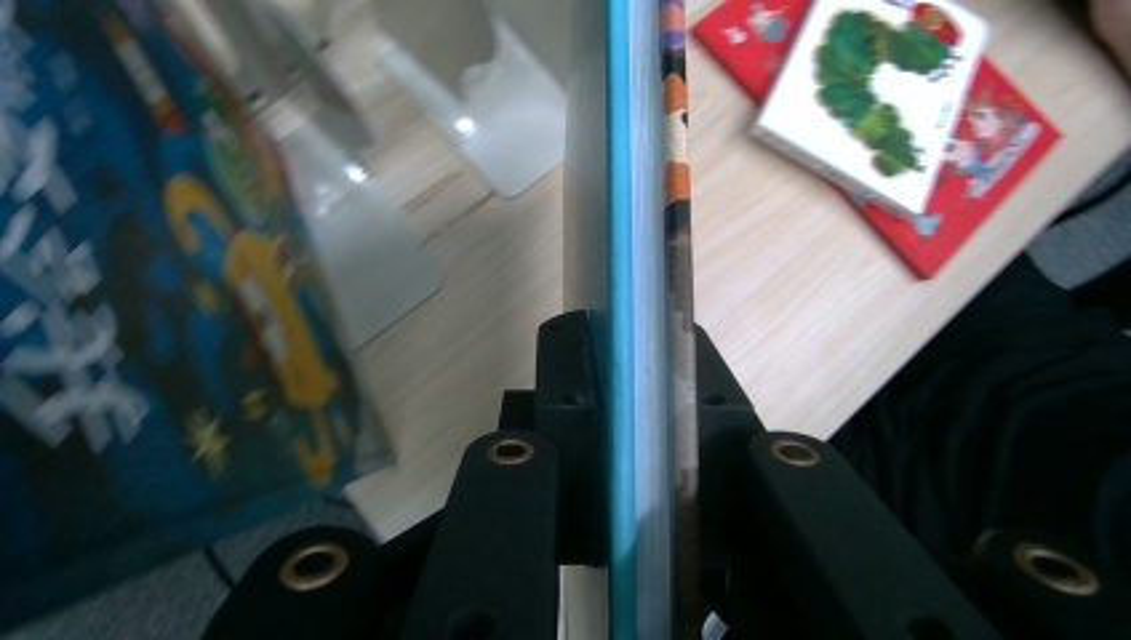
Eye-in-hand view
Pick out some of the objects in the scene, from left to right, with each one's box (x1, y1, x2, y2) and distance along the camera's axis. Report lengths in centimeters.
red book: [691, 0, 1062, 277], 43.1 cm
white caterpillar book: [752, 0, 990, 216], 40.3 cm

